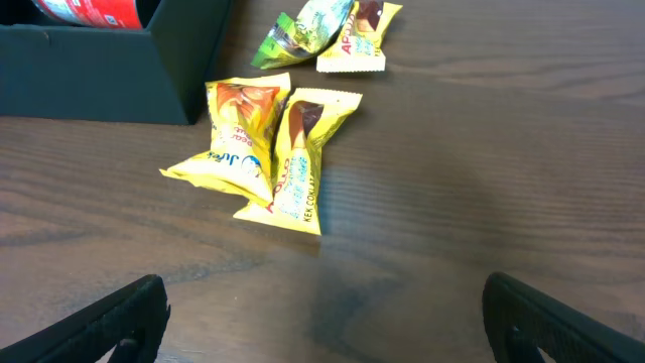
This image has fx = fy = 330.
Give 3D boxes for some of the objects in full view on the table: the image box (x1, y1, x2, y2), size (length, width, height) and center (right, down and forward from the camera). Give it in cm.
- yellow snack packet: [160, 73, 290, 206], [10.6, 6.0, 3.8], [-5.4, -3.5, 22.0] cm
- yellow snack packet: [234, 89, 362, 235], [10.1, 4.7, 3.0], [-1.1, -1.5, 21.5] cm

